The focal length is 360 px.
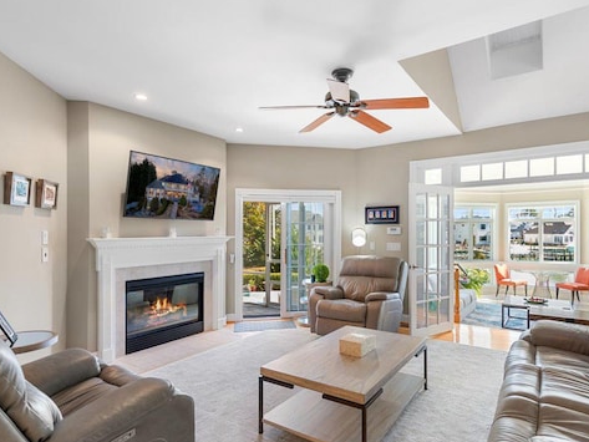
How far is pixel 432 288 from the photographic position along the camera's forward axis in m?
4.80

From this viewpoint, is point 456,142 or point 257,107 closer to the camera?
point 257,107

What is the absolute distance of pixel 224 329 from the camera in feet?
16.2

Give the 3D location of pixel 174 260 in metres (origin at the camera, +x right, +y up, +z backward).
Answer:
(-1.47, -0.49, -4.47)

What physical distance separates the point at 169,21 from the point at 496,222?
8.15m

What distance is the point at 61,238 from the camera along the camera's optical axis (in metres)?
3.67

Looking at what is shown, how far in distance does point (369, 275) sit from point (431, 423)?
255cm

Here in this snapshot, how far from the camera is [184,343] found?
14.3ft

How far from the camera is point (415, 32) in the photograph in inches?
94.5

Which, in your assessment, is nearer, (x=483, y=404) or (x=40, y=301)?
(x=483, y=404)

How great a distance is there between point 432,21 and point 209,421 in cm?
308

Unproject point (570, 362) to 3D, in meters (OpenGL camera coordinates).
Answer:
(1.83, -0.94, -2.29)

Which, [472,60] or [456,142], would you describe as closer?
[472,60]

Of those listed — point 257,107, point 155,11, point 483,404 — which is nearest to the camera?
point 155,11

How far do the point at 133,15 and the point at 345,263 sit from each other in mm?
3862

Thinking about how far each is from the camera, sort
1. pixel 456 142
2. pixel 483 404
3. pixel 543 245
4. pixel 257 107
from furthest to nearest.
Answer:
1. pixel 543 245
2. pixel 456 142
3. pixel 257 107
4. pixel 483 404

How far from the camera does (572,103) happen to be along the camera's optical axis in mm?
3786

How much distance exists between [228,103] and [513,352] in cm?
340

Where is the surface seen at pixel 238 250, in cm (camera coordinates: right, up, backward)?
(-82, -44, -531)

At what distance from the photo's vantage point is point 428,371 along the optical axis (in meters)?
3.32

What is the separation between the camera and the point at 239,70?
303cm

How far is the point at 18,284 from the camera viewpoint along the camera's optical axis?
9.95 ft

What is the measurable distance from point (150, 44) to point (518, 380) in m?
3.28
